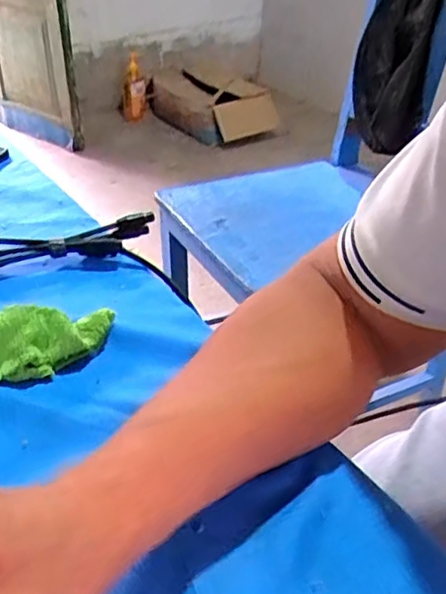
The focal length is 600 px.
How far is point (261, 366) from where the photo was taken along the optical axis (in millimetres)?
309

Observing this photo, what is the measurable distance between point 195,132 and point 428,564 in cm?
214.6

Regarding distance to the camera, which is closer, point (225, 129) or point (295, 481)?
point (295, 481)

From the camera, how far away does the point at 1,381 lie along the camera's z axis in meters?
0.36

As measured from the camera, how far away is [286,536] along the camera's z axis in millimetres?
288

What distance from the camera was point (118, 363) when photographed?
0.39 m

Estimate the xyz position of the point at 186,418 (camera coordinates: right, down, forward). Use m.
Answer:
(-0.017, 0.055, 0.269)

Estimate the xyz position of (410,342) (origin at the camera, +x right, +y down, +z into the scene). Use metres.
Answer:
(0.108, 0.028, 0.363)

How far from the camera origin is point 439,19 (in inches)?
38.48

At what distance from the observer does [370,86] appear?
1085mm

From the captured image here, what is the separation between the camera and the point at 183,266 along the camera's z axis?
1.12 metres

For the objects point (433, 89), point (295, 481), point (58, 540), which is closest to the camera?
point (58, 540)

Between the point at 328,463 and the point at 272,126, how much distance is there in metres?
2.14

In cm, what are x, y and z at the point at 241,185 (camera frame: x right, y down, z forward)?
(2.9, -19.4, 111.6)

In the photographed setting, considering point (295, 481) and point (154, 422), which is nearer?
point (154, 422)

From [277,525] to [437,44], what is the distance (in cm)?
89.4

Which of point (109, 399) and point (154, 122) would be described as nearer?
point (109, 399)

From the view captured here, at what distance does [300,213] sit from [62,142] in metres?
1.65

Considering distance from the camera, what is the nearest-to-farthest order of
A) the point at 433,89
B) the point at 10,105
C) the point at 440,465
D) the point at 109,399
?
the point at 109,399 < the point at 440,465 < the point at 433,89 < the point at 10,105

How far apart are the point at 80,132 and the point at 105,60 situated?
1.172 ft

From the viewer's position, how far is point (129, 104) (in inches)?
94.27

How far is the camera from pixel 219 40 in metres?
2.55

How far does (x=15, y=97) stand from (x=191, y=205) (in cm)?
147.0
